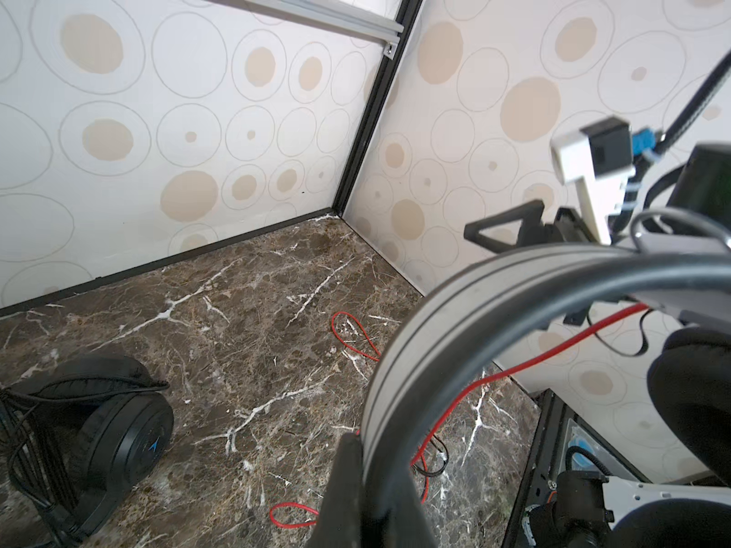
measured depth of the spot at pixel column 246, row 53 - 48 cm
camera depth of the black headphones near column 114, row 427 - 31 cm
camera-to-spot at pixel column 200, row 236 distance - 65 cm
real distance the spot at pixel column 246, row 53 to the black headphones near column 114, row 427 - 50 cm
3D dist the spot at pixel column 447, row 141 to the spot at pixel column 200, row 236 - 57 cm
